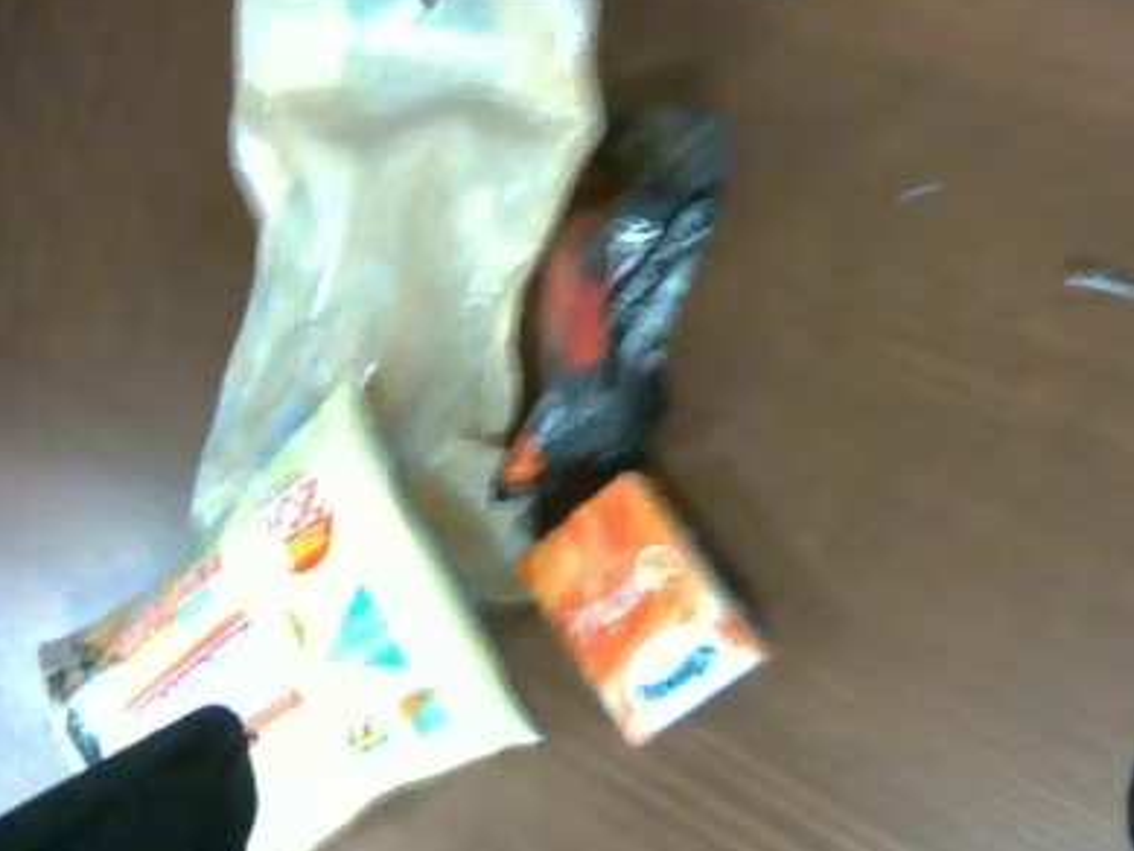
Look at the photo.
1. Can the hand, opened 3.5 cm, get around the small orange packet?
no
2. What distance separates the small orange packet at (636,601) from the pale pouch at (313,630)? No need to be exact.
11 cm
3. If I'm looking through this camera, how far away is the pale pouch at (313,630)? No need to be exact.
32 cm
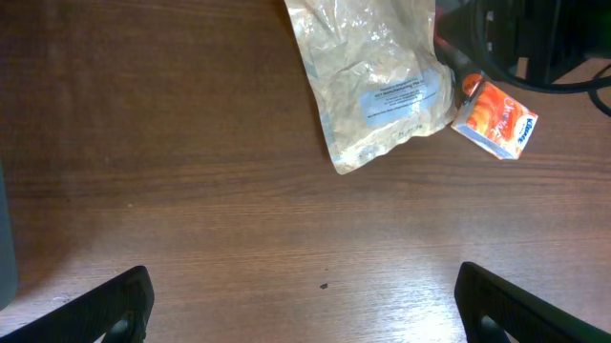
4. What distance separates the pale pouch at (380,81) from the small orange packet at (495,122)? No need to be exact.
13 cm
5. If I'm looking through this camera, how far away is the small orange packet? No need to be exact.
31 cm
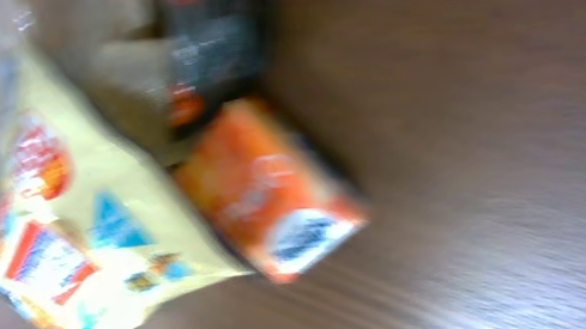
6. If I'm looking through this camera, how far away is the small orange packet? No need to be exact.
17 cm
